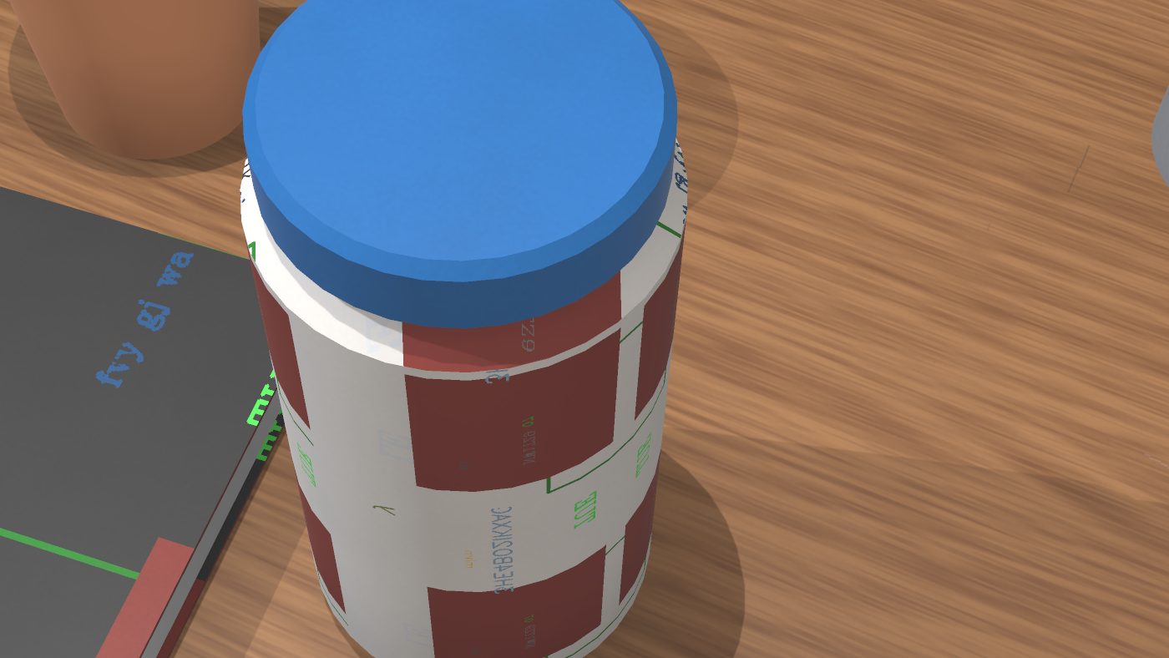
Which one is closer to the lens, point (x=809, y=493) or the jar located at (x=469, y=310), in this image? The jar located at (x=469, y=310).
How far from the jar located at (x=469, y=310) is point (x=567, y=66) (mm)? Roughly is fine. 40 mm.
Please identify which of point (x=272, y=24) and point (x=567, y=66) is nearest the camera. Point (x=567, y=66).
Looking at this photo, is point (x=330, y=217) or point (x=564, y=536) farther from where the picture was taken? Point (x=564, y=536).
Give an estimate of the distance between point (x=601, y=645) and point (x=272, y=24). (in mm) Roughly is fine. 180 mm.
